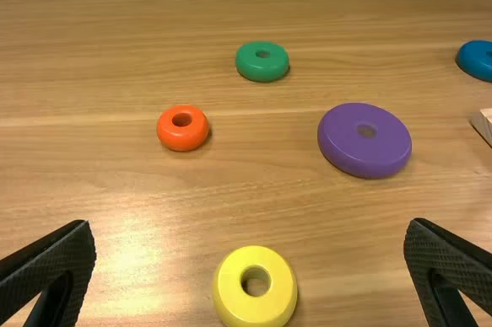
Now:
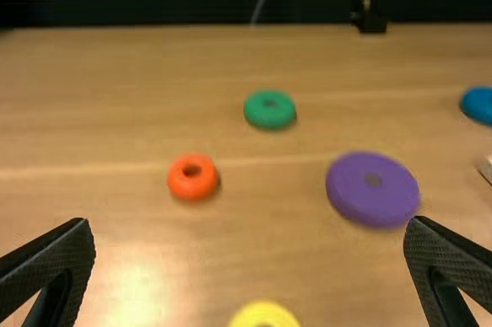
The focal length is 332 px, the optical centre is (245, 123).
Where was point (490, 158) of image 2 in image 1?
[483, 109]
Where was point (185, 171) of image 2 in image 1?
[175, 122]
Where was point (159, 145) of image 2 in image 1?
[148, 96]
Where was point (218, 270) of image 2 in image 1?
[209, 217]
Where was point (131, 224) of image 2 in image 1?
[120, 173]
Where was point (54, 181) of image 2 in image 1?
[39, 132]
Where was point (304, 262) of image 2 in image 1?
[295, 209]
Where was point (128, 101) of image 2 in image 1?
[115, 52]
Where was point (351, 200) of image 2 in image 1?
[344, 149]
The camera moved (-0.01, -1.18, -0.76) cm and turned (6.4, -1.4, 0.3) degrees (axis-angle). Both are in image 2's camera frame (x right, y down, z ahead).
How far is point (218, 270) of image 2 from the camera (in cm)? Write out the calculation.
In image 1: (209, 217)
Lens distortion: small
Without the rotation = (209, 217) rotated by (-6.4, 1.4, -0.3) degrees = (217, 258)
Shift in y = 258 − 270 = -12 px
Pixels from centre = 258 − 123 = 135 px
Depth = (focal length × move down − pixels from centre × move ahead) ÷ shift = (332 × (-1.18) − 135 × (-0.76)) ÷ (-12) = (-391.76 − (-102.6)) ÷ (-12) = -289.16 ÷ (-12) = 24.1 cm
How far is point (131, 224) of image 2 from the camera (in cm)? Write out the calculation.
In image 1: (120, 173)
Lens distortion: small
Without the rotation = (120, 173) rotated by (-6.4, 1.4, -0.3) degrees = (127, 212)
Shift in y = 212 − 224 = -12 px
Pixels from centre = 212 − 123 = 89 px
Depth = (focal length × move down − pixels from centre × move ahead) ÷ shift = (332 × (-1.18) − 89 × (-0.76)) ÷ (-12) = (-391.76 − (-67.64)) ÷ (-12) = -324.12 ÷ (-12) = 27.0 cm
